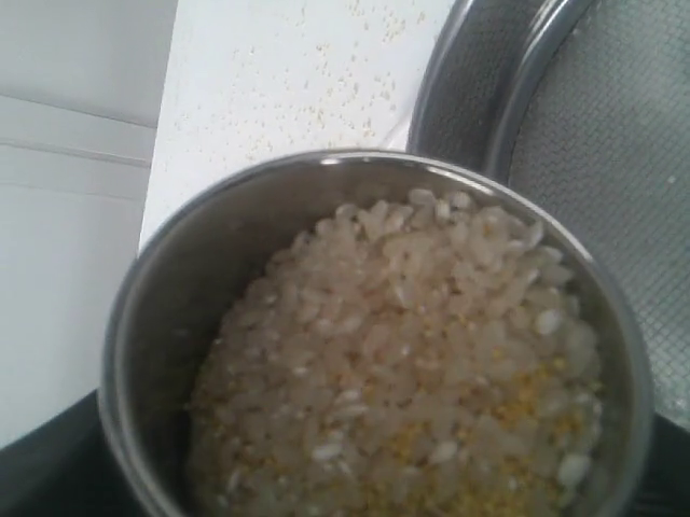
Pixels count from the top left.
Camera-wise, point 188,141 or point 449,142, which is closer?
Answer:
point 449,142
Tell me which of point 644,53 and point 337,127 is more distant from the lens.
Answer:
point 337,127
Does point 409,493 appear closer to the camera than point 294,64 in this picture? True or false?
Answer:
true
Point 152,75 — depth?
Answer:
863 millimetres
